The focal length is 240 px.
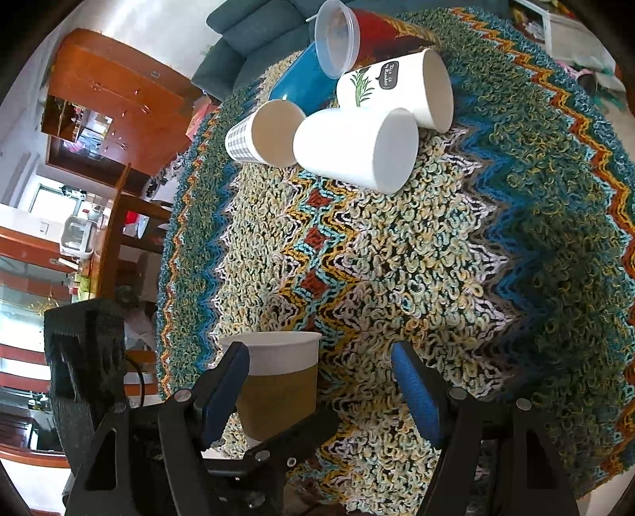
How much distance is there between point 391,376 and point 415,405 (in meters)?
0.077

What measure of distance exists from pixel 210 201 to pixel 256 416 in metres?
0.302

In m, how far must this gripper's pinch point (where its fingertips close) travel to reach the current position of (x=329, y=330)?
0.059

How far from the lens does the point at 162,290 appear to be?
363mm

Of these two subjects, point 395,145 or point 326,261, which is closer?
point 395,145

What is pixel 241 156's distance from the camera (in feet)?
0.777

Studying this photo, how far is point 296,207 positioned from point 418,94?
15.3 centimetres

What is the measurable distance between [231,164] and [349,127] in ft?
0.801

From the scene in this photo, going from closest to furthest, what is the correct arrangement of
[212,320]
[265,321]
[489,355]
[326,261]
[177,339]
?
[489,355] → [326,261] → [265,321] → [212,320] → [177,339]

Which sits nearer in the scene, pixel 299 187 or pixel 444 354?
pixel 444 354

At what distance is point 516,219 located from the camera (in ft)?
0.415

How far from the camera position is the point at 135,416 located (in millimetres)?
61

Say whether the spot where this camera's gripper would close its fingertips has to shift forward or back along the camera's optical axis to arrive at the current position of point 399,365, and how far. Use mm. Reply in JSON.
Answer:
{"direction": "back", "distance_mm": 24}

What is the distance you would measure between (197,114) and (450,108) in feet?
6.963

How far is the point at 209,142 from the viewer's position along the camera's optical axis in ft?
1.273

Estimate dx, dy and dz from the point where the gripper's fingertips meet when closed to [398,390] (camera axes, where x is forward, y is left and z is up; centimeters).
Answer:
(2.2, -5.2, -4.0)

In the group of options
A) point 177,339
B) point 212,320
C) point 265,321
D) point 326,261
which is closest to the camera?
point 326,261

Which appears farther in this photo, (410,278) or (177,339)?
(177,339)

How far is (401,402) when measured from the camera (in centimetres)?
14.7

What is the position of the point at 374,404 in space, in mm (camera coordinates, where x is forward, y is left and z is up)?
(158, -38, -89)

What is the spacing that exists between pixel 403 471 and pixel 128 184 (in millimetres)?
3991

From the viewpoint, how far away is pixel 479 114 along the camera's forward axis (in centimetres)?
14.6

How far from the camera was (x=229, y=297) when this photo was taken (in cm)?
25.5

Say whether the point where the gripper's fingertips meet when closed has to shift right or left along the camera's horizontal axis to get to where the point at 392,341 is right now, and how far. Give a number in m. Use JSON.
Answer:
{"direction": "right", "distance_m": 0.048}

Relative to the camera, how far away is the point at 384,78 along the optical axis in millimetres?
131

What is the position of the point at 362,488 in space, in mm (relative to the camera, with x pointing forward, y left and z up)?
(144, -34, -169)

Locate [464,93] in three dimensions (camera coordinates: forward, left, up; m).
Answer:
(0.154, -0.138, 0.181)
